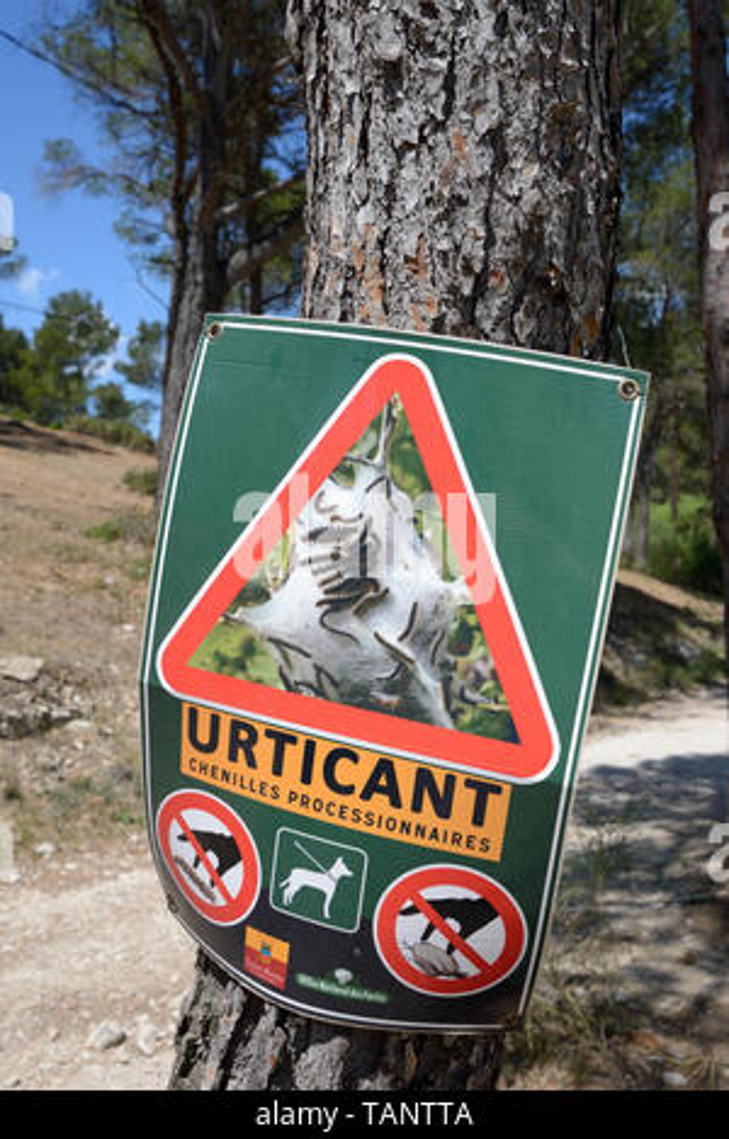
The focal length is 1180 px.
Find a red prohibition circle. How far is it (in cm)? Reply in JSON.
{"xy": [419, 897], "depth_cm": 65.1}
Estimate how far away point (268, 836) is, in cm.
67.8
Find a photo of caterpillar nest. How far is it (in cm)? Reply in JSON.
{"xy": [368, 601], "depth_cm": 66.0}
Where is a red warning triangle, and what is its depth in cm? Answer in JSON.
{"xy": [465, 550], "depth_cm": 64.7}
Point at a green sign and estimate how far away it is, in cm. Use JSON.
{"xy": [380, 661], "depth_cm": 65.3}
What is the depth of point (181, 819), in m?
0.71
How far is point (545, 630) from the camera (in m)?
0.64
